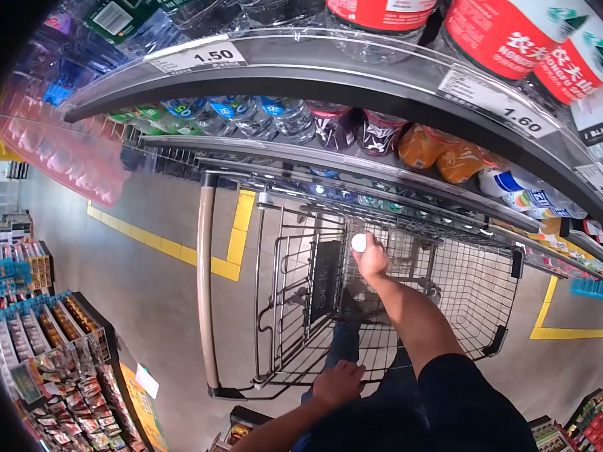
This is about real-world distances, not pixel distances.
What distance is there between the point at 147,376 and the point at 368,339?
7.601ft

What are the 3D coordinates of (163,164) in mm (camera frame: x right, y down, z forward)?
(-427, -190, 605)

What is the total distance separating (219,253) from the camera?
4.398 feet

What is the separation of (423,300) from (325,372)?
0.27 meters

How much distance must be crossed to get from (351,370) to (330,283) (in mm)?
273

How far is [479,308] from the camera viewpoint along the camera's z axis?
56.3cm

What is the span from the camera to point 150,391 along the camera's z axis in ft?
5.43

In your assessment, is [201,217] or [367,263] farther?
[367,263]

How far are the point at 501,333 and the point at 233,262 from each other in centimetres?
131.7

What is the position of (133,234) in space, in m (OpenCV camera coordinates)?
(-1.366, 0.048, 1.514)

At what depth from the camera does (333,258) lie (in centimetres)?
65.6

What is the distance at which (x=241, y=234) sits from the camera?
51.92 inches

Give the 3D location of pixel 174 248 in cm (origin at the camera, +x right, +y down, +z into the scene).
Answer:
(-91.6, 14.6, 149.2)

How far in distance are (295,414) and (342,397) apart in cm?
11.0

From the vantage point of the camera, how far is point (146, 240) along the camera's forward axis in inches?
59.46

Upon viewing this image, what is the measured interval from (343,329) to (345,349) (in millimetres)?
89

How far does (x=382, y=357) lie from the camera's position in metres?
1.09

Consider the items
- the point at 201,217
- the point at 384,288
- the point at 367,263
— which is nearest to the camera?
the point at 201,217

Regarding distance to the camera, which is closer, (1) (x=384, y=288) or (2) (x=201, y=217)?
(2) (x=201, y=217)

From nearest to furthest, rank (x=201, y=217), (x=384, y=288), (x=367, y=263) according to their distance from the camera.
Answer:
1. (x=201, y=217)
2. (x=384, y=288)
3. (x=367, y=263)

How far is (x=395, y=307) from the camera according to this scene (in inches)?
15.85

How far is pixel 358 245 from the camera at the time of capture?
23.93 inches
